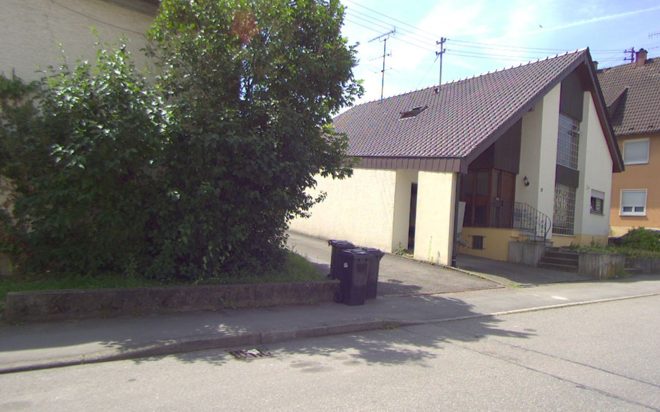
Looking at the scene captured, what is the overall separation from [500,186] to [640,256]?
5.33 meters

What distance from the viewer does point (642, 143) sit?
2567 cm

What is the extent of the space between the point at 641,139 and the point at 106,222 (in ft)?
92.5

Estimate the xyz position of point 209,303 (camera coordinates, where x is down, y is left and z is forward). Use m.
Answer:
(1.46, 1.87, 6.88)

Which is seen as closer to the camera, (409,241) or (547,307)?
(547,307)

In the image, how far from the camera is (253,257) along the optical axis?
8416 millimetres

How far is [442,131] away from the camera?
15.3 m

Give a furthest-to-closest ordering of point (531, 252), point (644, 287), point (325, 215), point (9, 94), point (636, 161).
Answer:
point (636, 161) > point (325, 215) > point (531, 252) > point (644, 287) > point (9, 94)

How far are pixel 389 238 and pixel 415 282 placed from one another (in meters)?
4.85

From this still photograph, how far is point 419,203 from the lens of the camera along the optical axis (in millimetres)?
13717

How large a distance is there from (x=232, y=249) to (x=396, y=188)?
8.23 meters

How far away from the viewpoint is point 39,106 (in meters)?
6.29

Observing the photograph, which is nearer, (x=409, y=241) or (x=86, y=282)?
(x=86, y=282)

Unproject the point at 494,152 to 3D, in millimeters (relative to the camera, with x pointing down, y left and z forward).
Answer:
(-1872, -6007, 16450)

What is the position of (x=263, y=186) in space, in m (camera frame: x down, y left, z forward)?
(-0.33, 1.18, 8.01)

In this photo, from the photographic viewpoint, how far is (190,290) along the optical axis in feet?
22.1

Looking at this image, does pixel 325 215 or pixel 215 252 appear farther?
pixel 325 215

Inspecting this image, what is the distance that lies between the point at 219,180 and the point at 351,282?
2796 millimetres

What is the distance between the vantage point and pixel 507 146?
1696 cm

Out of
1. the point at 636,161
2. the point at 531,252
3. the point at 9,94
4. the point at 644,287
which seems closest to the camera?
the point at 9,94

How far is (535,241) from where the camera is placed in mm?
14825

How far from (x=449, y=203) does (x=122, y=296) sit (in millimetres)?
9226

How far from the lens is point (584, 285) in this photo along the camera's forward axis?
11.5 meters
